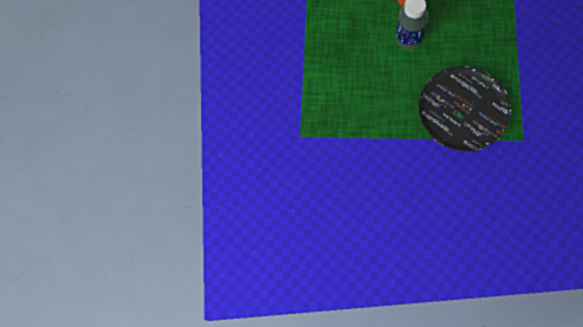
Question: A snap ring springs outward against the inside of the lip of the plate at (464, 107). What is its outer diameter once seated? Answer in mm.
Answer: 135 millimetres.

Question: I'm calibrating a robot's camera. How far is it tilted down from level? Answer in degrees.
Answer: 73 deg.

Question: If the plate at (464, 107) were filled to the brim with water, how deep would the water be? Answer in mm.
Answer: 9 millimetres.

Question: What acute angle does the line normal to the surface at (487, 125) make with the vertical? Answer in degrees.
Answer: 0 deg.

